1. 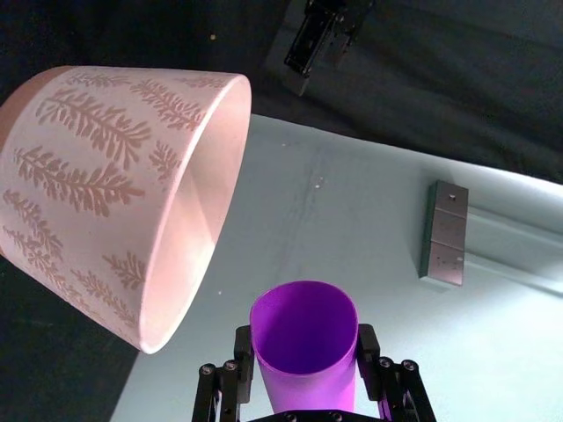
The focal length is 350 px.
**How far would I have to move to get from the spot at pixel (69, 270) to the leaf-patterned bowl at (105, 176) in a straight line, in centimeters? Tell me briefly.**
Roughly 4 centimeters in a straight line.

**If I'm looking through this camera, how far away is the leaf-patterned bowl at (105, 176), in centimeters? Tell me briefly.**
11 centimeters from the camera.

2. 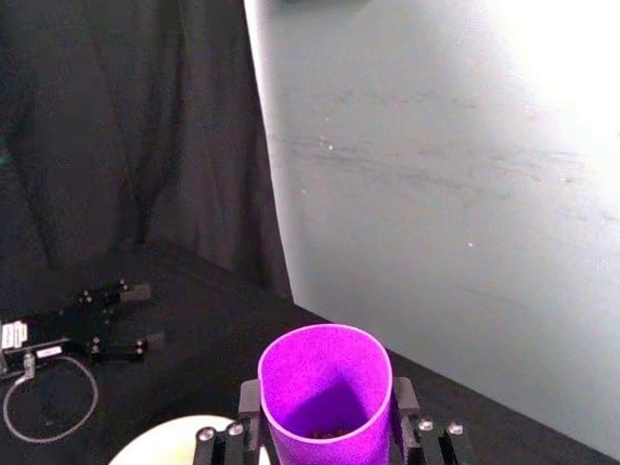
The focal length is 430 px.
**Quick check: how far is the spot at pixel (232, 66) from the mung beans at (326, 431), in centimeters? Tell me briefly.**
I get 87 centimeters.

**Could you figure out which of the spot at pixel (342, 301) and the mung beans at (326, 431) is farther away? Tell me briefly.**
The spot at pixel (342, 301), it's more distant.

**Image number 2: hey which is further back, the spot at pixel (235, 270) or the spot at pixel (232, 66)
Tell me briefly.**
Looks like the spot at pixel (235, 270).

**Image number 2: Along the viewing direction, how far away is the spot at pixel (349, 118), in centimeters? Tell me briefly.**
The camera is 86 centimeters from the spot at pixel (349, 118).

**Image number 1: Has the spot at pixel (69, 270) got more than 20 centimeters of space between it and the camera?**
Nope.

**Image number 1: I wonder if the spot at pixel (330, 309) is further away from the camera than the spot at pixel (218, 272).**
Nope.

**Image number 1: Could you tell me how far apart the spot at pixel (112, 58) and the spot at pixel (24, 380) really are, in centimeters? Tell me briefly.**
About 20 centimeters, straight-line.

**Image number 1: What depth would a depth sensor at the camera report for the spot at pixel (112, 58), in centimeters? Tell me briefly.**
Its depth is about 19 centimeters.

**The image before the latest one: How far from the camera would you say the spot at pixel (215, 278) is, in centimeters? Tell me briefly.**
Somewhere near 76 centimeters.

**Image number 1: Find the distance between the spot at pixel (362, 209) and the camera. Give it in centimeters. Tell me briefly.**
Depth: 87 centimeters.

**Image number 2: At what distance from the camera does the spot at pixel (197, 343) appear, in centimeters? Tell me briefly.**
Looks like 60 centimeters.

